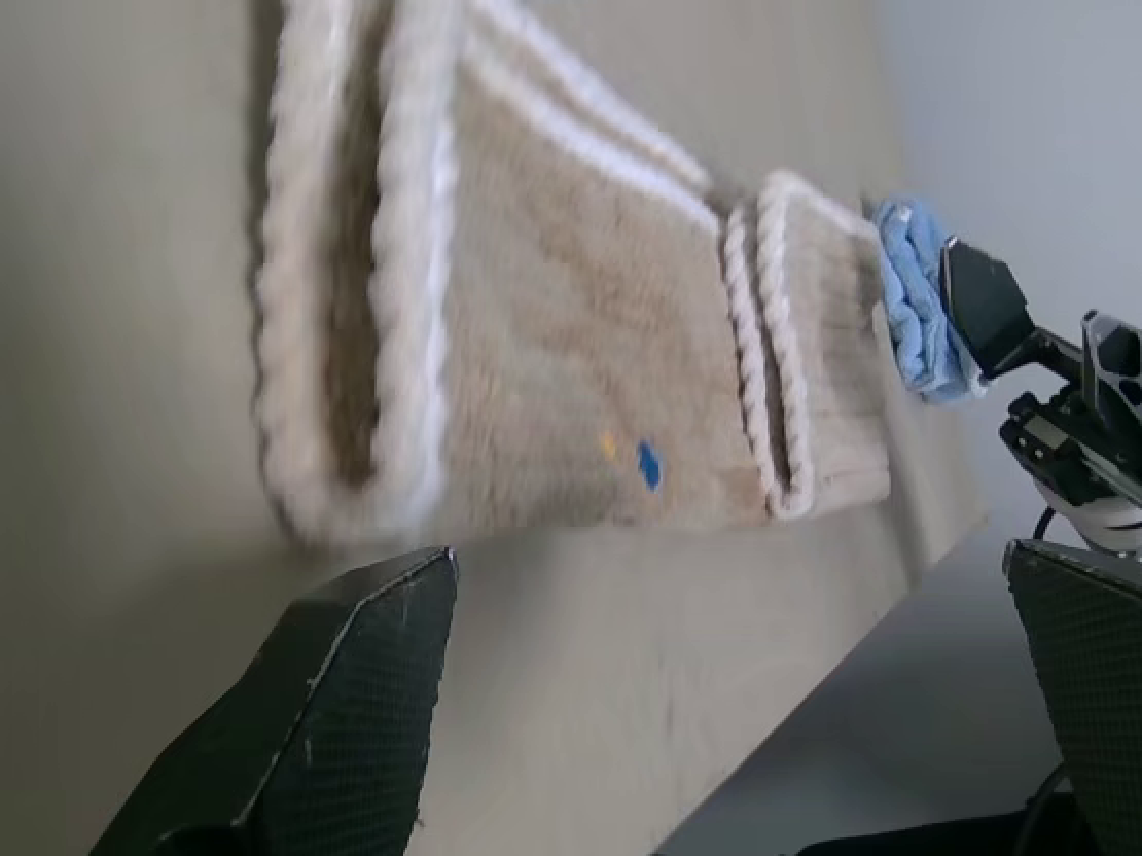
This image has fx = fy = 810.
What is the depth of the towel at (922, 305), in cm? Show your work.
True span ≈ 14.5 cm
Edges: (894, 199), (948, 402)
Apparent span = √((948 - 894)² + (402 - 199)²) = 210 px
Distance from the camera = focal length · true span / apparent span = 810 · 14.5 / 210 = 55.9 cm
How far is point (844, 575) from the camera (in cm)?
34.2
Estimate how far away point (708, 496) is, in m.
0.225
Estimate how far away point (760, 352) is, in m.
0.261
